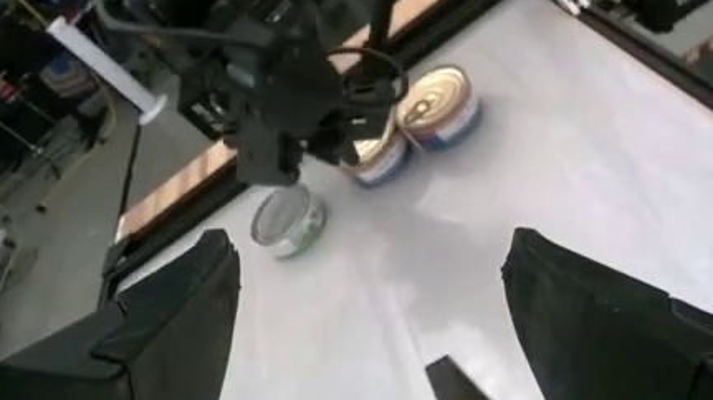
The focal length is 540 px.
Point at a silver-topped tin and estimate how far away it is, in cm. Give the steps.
Position in the image: (283, 219)
Edge pixels: (266, 249), (312, 192)
Size in the image = √((312 − 266)² + (249 − 192)²) = 73 px
Real size ≈ 8.1 cm
Depth = focal length × real size / size in the image = 540 × 8.1 / 73 = 59.9 cm
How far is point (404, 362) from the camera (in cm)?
43.4
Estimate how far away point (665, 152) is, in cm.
40.3
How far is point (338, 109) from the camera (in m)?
0.434
